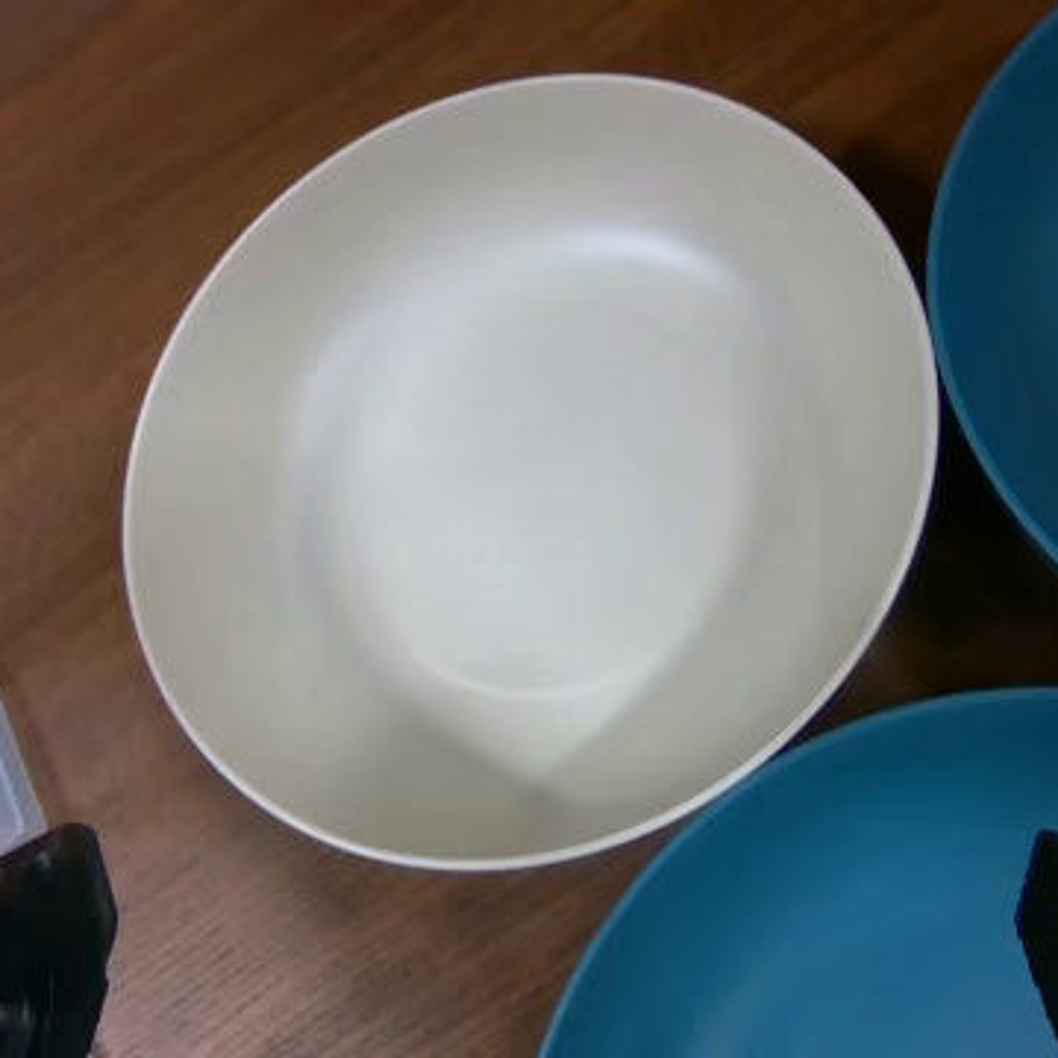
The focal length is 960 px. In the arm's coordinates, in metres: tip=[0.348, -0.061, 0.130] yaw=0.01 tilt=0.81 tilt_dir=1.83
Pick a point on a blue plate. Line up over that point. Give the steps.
Blue plate: pixel (812, 936)
Spot straight below the gripper: (720, 875)
Offset right in the image ≈ 0.017 m
Offset up in the image ≈ -0.012 m
Image right, in the arm's axes = (cos(yaw), sin(yaw)) = (cos(0.01), sin(0.01)) = (1.000, 0.010)
Image up, in the arm's axes = (-sin(yaw), cos(yaw)) = (-0.010, 1.000)
Move = offset right × image right + offset up × image up = 0.017 × (1.000, 0.010) + (-0.012) × (-0.010, 1.000) = (0.017, -0.012) m
Target = tip + move = (0.348, -0.061) + (0.017, -0.012) = (0.365, -0.073) m
Length of the move = √(0.017² + (-0.012)²) = 0.021 m
Lined up before moving (within 0.02 m)? 0.021 ≥ 0.02, so no
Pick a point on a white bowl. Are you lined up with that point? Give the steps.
White bowl: pixel (536, 430)
Spot straight below the gripper: (720, 875)
Offset right in the image ≈ -0.053 m
Offset up in the image ≈ 0.121 m
Image right, in the arm's axes = (cos(yaw), sin(yaw)) = (cos(0.01), sin(0.01)) = (1.000, 0.010)
Image up, in the arm's axes = (-sin(yaw), cos(yaw)) = (-0.010, 1.000)
Move = offset right × image right + offset up × image up = -0.053 × (1.000, 0.010) + 0.121 × (-0.010, 1.000) = (-0.054, 0.120) m
Target = tip + move = (0.348, -0.061) + (-0.054, 0.120) = (0.294, 0.059) m
Length of the move = √((-0.054)² + 0.120²) = 0.132 m
Lined up (within 0.02 m)? 0.132 ≥ 0.02, so no
